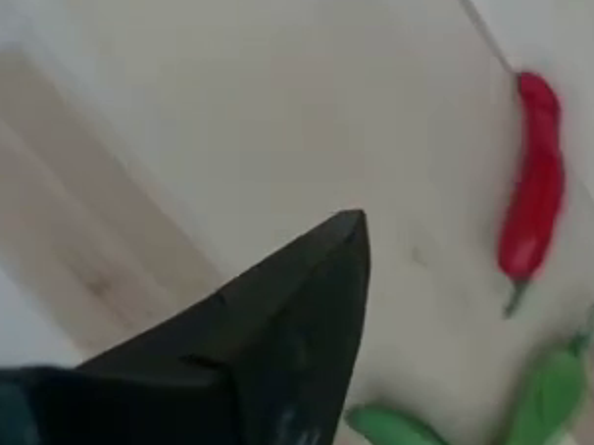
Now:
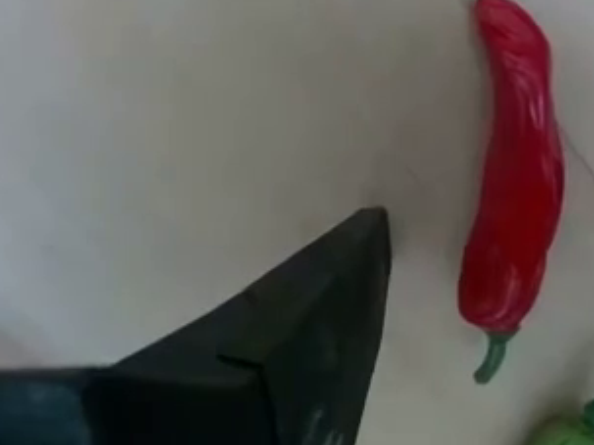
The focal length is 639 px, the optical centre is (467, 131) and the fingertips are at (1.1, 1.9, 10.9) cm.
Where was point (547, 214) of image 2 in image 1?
[554, 205]
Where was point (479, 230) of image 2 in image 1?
[512, 213]
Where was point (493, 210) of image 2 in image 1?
[520, 201]
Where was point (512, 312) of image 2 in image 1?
[532, 267]
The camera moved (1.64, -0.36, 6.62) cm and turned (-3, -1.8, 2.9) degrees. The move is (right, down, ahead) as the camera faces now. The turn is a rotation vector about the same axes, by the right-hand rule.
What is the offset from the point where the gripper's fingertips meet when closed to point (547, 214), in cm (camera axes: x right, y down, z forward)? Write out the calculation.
In image 1: (554, 205)
Lens distortion: small
Corrected for the turn = (554, 205) rotated by (3, 1.8, -2.9) degrees = (577, 167)
Shift in y = 167 - 214 = -47 px
Pixels from centre = 167 - 131 = 36 px
Depth = (focal length * move down - pixels from centre * move ahead) / shift = (639 * (-0.36) - 36 * 6.62) / (-47) = (-230.04 - 238.32) / (-47) = -468.36 / (-47) = 10.0 cm
Right of the camera = (x - centre x) * depth / focal length = (547 - 467) * 10.0 / 639 = 1.3 cm
Down from the camera = (y - centre y) * depth / focal length = (214 - 131) * 10.0 / 639 = 1.3 cm
Offset = (right, down, depth) - fingertips = (1.3, 1.3, 10.0) - (1.1, 1.9, 10.9) = (0.2, -0.6, -0.9) cm
If I closed now, would that point be between the fingertips? yes
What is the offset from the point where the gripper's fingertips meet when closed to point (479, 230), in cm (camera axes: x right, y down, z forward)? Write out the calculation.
In image 1: (512, 213)
Lens distortion: small
Corrected for the turn = (512, 213) rotated by (3, 1.8, -2.9) degrees = (535, 177)
Shift in x = 535 - 479 = 56 px
Pixels from centre = 535 - 467 = 68 px
Depth = (focal length * move right - pixels from centre * move ahead) / shift = (639 * 1.64 - 68 * 6.62) / 56 = (1047.96 - 450.16) / 56 = 597.8 / 56 = 10.7 cm
Right of the camera = (x - centre x) * depth / focal length = (479 - 467) * 10.7 / 639 = 0.2 cm
Down from the camera = (y - centre y) * depth / focal length = (230 - 131) * 10.7 / 639 = 1.7 cm
Offset = (right, down, depth) - fingertips = (0.2, 1.7, 10.7) - (1.1, 1.9, 10.9) = (-0.9, -0.2, -0.2) cm
If I closed now, would that point be between the fingertips? yes
